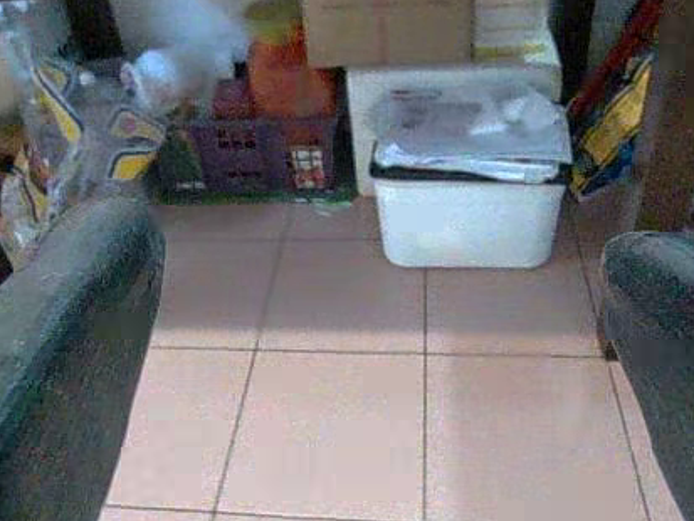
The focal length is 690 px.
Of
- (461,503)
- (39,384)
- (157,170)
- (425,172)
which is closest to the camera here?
(39,384)

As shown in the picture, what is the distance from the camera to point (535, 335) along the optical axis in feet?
3.540

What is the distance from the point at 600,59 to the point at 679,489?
4.743 feet

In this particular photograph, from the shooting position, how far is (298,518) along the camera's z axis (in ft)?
2.969

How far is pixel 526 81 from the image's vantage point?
115.4 cm

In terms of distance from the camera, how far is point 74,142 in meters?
1.158

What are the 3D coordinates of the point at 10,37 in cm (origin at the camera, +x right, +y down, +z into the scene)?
(-60.8, -40.3, 121.0)

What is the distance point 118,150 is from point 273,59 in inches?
12.70

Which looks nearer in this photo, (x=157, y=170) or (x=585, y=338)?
(x=585, y=338)

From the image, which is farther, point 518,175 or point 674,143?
point 518,175

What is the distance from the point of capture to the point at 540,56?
3.842 ft

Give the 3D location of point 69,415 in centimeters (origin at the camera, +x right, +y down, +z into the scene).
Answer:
(-2.8, 1.5, 7.1)

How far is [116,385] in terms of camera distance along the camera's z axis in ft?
0.279

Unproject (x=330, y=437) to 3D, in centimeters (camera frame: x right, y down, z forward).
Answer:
(-2.3, 24.4, 98.1)

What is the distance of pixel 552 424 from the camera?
0.968m

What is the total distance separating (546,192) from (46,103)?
849mm

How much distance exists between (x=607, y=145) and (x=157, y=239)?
45.43 inches

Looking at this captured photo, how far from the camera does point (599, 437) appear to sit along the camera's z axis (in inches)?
37.33

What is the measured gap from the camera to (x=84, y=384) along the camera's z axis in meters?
0.074

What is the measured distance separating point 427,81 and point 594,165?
12.77 inches

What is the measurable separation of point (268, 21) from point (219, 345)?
0.582 metres

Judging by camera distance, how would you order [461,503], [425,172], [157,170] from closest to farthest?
[461,503] < [425,172] < [157,170]
